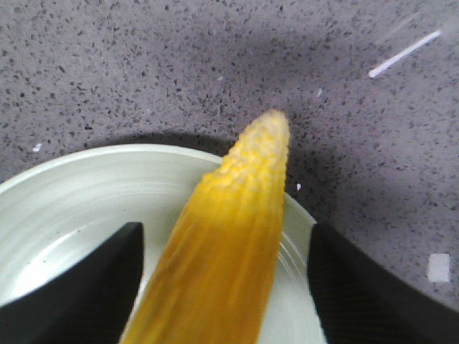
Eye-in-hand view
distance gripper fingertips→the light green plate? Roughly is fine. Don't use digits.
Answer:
Eighty-three millimetres.
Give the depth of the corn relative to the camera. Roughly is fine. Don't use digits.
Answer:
One hundred eight millimetres.
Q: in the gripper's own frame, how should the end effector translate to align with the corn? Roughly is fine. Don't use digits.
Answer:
Left by eight millimetres / down by six millimetres.
